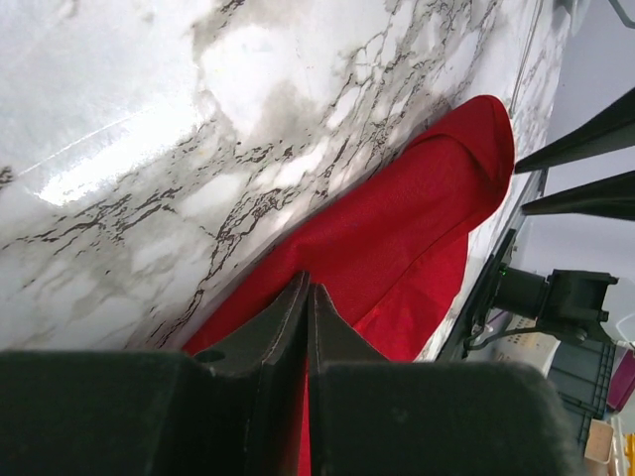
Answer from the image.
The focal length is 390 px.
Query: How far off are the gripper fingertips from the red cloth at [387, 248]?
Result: 64 mm in a straight line.
